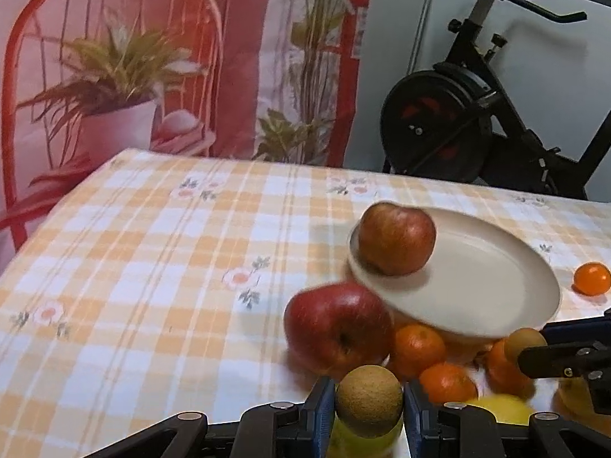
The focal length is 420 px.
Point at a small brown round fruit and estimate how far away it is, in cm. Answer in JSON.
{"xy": [370, 393], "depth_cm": 14.3}
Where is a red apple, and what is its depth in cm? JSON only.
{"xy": [339, 329], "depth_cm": 24.4}
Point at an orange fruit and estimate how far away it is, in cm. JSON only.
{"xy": [445, 382], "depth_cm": 23.9}
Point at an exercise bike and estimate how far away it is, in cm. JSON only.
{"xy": [438, 113], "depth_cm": 139.6}
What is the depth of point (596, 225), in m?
0.565
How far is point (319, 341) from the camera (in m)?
0.241
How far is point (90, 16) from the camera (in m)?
0.394
